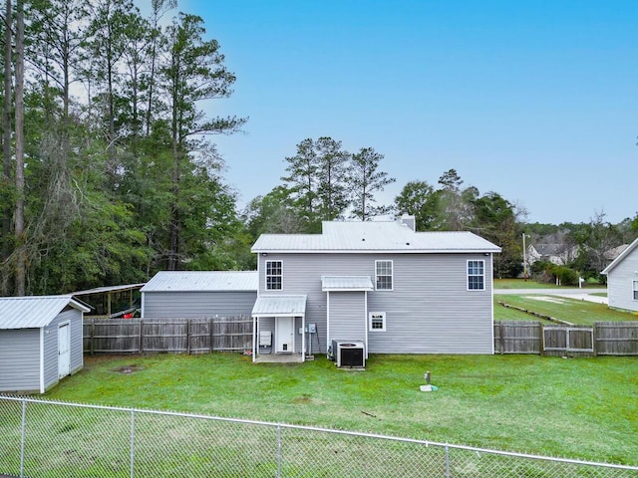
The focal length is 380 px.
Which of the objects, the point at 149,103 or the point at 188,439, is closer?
the point at 188,439

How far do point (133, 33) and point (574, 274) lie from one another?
47.9m

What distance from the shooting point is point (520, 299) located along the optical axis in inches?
1188

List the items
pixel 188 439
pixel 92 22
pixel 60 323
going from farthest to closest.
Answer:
1. pixel 92 22
2. pixel 60 323
3. pixel 188 439

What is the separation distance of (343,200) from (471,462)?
111 ft

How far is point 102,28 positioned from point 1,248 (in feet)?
51.7

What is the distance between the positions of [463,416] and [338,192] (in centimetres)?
3207

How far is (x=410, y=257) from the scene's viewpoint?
15.5 m

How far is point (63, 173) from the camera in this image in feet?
51.0

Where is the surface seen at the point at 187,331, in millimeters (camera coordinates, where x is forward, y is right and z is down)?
(15422, -5282, 3715)

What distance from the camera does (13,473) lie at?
6.02 meters

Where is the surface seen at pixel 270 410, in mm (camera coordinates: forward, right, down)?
(9117, -1152, 4096)

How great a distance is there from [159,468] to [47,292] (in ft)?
51.6

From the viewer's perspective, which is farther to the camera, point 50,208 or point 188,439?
point 50,208

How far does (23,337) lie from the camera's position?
1047cm

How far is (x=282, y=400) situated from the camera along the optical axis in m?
9.84

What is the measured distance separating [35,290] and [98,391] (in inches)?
381

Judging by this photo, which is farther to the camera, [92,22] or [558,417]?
[92,22]

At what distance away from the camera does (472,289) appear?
50.3 ft

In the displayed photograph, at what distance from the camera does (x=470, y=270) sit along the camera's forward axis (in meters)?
15.4

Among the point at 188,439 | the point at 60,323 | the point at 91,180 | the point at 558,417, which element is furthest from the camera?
the point at 91,180

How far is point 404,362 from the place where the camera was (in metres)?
13.9

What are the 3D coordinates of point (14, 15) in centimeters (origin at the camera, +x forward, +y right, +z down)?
(1659, -1320, -970)
